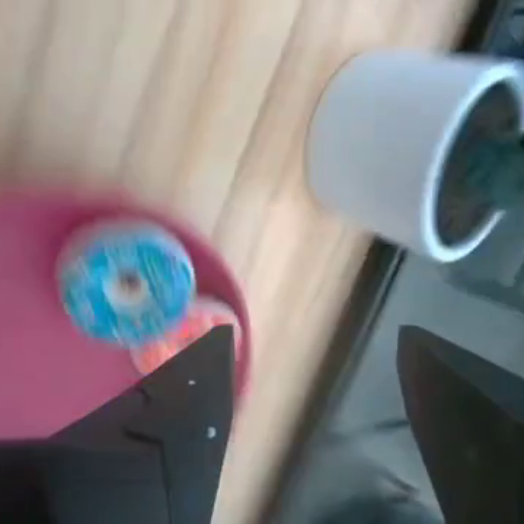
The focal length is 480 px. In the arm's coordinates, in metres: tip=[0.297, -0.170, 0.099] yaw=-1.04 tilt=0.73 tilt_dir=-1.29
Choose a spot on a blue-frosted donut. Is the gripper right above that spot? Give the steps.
Blue-frosted donut: at (124, 286)
Where the gripper would land: (141, 221)
Error right in the image ≈ -0.012 m
Error up in the image ≈ -0.021 m
Image right, in the arm's axes = (cos(yaw), sin(yaw)) = (cos(-1.04), sin(-1.04)) = (0.506, -0.862)
Image up, in the arm's axes = (-sin(yaw), cos(yaw)) = (0.862, 0.506)
Move = error right × image right + error up × image up = -0.012 × (0.506, -0.862) + (-0.021) × (0.862, 0.506) = (-0.024, 0.000) m
Target = tip + move = (0.297, -0.170) + (-0.024, 0.000) = (0.273, -0.170) m
Distance to move = √((-0.024)² + 0.000²) = 0.024 m
Lined up (within 0.02 m)? 0.024 ≥ 0.02, so no
